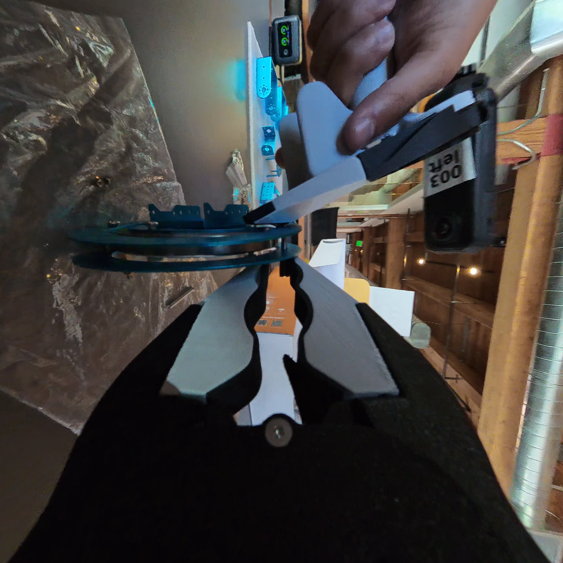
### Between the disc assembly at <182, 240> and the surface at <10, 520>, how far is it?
147 millimeters

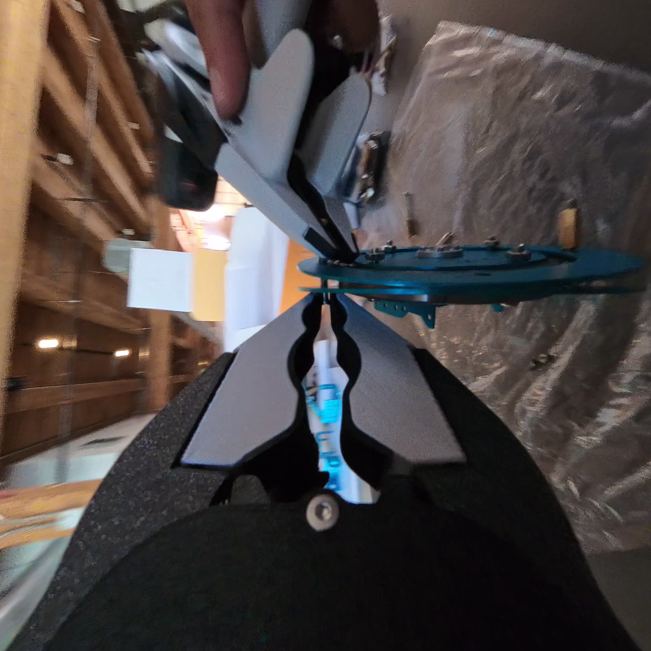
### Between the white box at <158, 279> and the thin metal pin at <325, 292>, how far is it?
1349 millimeters

